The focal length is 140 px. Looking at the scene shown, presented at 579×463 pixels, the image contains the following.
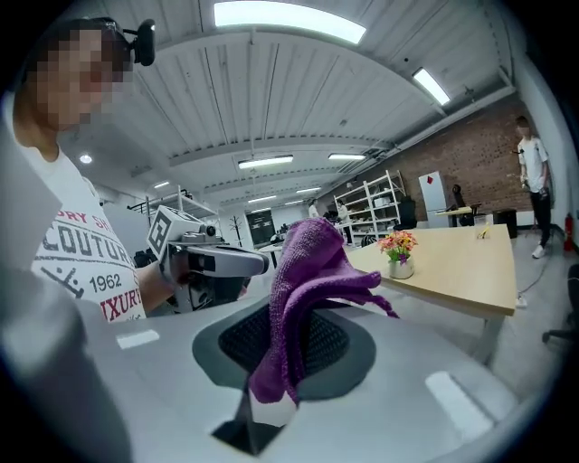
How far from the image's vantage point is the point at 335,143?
9.625ft

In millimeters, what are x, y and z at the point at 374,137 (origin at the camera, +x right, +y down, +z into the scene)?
(2523, -2638, 3055)

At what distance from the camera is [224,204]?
5.19 metres

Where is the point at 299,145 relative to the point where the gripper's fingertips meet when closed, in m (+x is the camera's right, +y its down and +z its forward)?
(0.308, -1.921, 2.633)

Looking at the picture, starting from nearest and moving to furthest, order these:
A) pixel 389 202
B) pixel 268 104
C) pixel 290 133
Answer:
pixel 268 104 → pixel 290 133 → pixel 389 202

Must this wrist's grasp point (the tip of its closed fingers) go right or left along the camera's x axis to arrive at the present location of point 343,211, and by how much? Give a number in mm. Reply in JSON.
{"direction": "right", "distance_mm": 1999}

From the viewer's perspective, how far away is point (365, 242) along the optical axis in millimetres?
3113

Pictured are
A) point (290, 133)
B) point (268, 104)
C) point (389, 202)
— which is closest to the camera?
point (268, 104)

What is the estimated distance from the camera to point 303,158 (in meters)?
3.91

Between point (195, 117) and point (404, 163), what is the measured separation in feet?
17.46

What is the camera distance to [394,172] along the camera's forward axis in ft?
11.95

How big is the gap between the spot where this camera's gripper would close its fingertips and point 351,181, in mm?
6186

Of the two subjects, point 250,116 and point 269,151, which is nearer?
point 250,116

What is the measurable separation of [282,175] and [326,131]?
7.636ft

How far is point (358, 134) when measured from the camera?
2888 mm

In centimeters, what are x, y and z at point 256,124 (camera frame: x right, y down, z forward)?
(-53.3, -188.7, 207.1)

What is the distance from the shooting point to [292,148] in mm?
3130

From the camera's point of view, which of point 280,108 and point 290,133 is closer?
point 280,108

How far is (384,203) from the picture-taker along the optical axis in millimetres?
3846

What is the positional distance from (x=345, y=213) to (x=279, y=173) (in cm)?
271.6

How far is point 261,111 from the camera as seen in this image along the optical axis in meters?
1.80

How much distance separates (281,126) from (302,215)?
13.414ft

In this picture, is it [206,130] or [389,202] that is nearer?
[206,130]

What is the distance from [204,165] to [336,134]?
3266 millimetres

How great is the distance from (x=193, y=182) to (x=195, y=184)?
0.20m

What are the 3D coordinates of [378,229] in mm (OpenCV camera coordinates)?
(3409, -12, 4502)
